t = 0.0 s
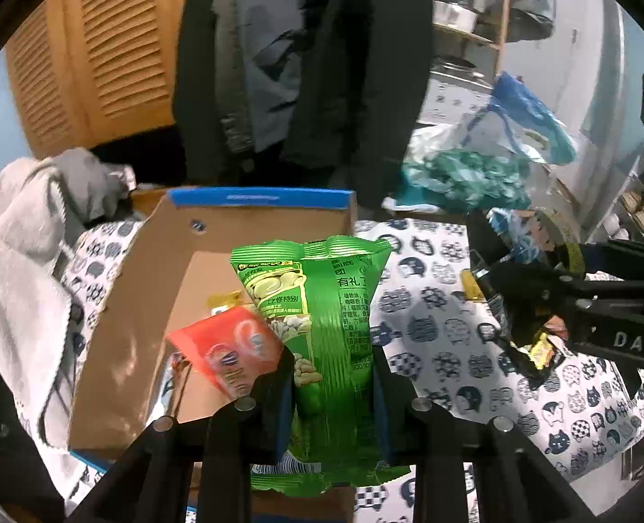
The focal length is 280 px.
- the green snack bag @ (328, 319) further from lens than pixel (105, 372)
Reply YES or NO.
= NO.
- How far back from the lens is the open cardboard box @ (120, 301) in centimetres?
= 21.7
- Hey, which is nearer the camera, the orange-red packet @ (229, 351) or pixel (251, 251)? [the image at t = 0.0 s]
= pixel (251, 251)
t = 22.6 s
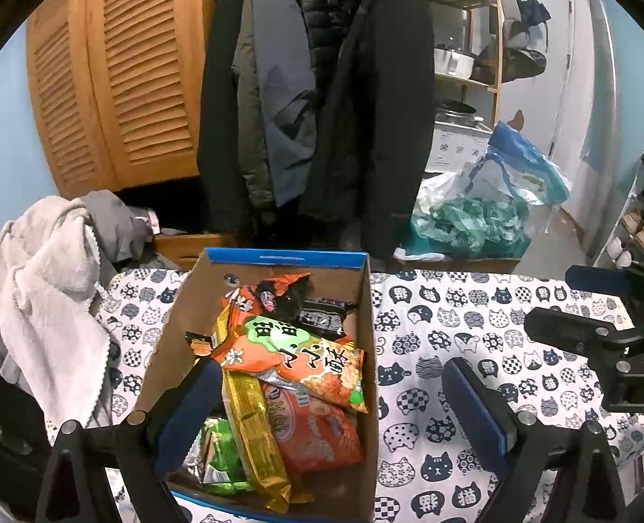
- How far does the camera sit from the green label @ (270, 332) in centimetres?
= 23.2
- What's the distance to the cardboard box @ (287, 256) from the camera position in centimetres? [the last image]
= 36.0
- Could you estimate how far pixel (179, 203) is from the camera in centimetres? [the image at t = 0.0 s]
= 31.1
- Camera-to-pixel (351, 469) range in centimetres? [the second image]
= 24.3
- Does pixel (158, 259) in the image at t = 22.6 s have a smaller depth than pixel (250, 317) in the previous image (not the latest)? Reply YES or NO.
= NO.
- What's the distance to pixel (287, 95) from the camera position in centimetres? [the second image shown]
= 50.1
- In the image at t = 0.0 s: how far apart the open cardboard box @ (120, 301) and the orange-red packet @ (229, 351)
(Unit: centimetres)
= 12.6
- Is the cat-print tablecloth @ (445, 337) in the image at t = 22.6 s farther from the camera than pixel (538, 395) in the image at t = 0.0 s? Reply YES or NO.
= YES.
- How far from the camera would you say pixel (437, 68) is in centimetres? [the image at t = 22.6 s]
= 63.1
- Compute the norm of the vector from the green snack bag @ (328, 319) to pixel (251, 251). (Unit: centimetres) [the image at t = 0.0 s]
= 5.2
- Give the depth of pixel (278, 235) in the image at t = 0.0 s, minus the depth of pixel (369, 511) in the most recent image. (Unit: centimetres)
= 20.1
